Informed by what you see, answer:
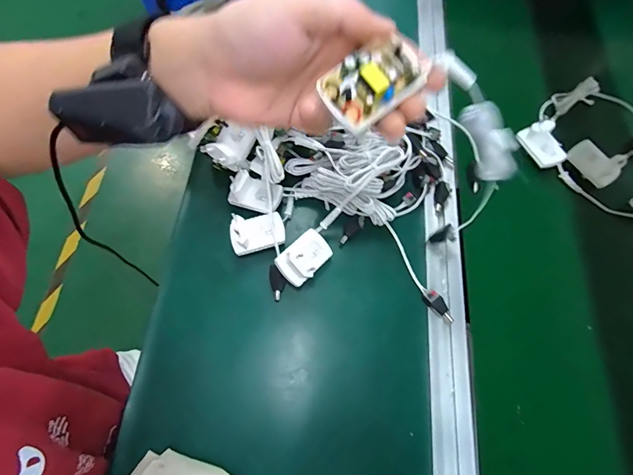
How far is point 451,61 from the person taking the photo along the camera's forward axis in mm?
217

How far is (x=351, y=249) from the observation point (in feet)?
1.405

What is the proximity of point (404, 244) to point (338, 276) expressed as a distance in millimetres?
91

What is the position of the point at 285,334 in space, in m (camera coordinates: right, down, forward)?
(-0.035, 0.110, 0.417)

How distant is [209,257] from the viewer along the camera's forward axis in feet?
1.366

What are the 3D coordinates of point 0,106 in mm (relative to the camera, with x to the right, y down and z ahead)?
(-221, -92, 257)

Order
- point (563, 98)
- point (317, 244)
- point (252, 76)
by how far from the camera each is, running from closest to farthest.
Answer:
point (252, 76)
point (317, 244)
point (563, 98)

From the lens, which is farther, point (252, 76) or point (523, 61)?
point (523, 61)

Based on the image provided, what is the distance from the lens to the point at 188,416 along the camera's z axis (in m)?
0.381

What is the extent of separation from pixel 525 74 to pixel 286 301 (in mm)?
680

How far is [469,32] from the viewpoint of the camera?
2.439 ft

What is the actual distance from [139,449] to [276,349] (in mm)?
159

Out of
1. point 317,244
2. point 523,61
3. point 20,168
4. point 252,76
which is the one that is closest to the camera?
point 252,76

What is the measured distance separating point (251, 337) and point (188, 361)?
2.77 inches

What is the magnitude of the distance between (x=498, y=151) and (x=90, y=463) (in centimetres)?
40.5

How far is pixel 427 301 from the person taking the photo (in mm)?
398

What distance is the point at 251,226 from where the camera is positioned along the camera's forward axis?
0.412 metres

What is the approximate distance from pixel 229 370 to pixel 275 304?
0.086 meters

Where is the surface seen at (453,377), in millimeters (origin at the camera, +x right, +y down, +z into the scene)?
(139, 143, 375)

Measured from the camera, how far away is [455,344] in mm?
386

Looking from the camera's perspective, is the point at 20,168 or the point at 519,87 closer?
the point at 20,168

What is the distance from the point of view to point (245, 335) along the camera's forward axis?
414 mm

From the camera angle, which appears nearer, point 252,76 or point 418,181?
point 252,76
